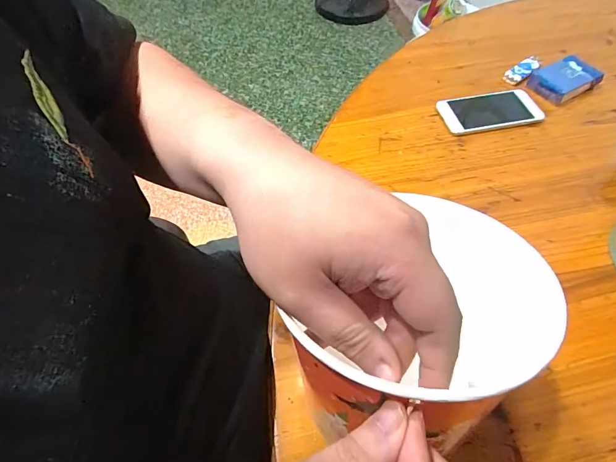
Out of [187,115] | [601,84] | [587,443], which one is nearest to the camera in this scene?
[187,115]

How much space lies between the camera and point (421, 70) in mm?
555

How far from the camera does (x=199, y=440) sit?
10.05 inches

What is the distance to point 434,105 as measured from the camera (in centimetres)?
50.8

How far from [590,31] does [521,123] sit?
0.275m

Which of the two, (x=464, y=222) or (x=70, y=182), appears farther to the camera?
(x=464, y=222)

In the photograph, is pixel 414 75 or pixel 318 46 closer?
pixel 414 75

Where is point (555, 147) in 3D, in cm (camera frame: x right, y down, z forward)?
(31.8, -10.7, 46.9)

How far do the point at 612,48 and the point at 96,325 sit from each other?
2.593 feet

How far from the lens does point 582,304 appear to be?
35.6 cm

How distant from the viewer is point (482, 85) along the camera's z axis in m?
0.544

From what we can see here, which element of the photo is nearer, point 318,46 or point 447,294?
point 447,294

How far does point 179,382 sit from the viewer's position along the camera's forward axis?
26.4cm

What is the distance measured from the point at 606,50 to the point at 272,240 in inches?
27.43

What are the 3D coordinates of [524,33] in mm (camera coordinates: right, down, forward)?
(357, -327, 604)

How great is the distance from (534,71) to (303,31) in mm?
1672

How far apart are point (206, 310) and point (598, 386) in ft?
1.119

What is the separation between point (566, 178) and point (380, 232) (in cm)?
41.1

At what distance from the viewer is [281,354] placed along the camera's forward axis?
0.337 meters

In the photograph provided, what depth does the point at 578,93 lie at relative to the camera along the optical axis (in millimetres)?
512

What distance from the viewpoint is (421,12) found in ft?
5.108

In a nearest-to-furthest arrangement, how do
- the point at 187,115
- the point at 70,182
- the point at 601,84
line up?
the point at 70,182
the point at 187,115
the point at 601,84

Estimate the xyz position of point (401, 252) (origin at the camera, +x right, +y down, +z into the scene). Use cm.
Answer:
(3.9, 0.9, 15.3)
